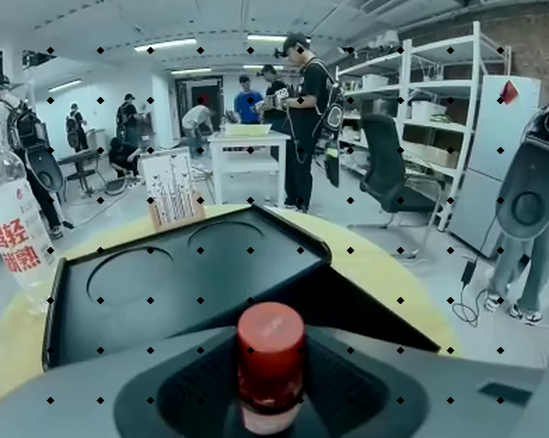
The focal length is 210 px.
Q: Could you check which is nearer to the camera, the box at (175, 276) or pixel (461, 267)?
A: The box at (175, 276).
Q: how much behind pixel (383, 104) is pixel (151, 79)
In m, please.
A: 1.64 m.
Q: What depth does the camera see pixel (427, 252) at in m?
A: 1.53 m.
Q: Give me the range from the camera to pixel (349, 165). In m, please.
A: 3.59 m.
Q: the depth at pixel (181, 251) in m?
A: 0.20 m.
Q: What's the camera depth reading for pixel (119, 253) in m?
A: 0.19 m.
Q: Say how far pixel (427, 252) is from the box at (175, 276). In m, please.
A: 1.94 m.
